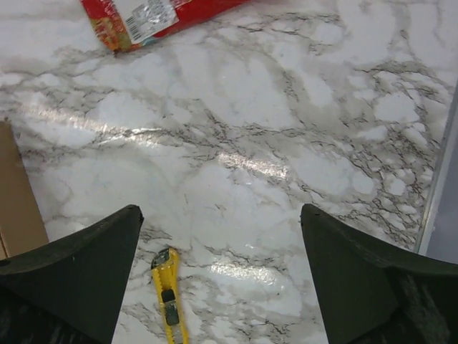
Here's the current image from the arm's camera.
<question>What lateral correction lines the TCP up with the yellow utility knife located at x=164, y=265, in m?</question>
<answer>Left 0.069 m</answer>
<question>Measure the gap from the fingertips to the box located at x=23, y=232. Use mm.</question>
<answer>245 mm</answer>
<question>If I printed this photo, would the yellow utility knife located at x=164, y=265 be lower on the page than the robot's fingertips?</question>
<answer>Yep</answer>
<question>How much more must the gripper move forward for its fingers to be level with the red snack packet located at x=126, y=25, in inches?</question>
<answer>9.7 in</answer>
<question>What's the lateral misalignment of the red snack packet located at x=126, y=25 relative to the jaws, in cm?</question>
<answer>Left 10.9 cm</answer>
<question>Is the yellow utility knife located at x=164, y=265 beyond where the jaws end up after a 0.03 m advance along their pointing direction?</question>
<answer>Yep</answer>
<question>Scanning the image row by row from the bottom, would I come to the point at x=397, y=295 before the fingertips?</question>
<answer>Yep</answer>
